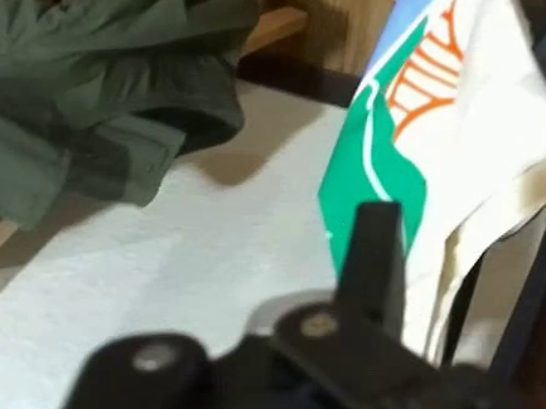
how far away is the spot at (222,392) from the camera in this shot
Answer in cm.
11.6 cm
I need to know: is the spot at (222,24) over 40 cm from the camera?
yep
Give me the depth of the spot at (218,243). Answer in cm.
116.2 cm
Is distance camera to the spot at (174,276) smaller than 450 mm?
nope
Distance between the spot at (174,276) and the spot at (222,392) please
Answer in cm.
99.1 cm
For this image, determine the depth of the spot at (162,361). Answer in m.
0.112 m
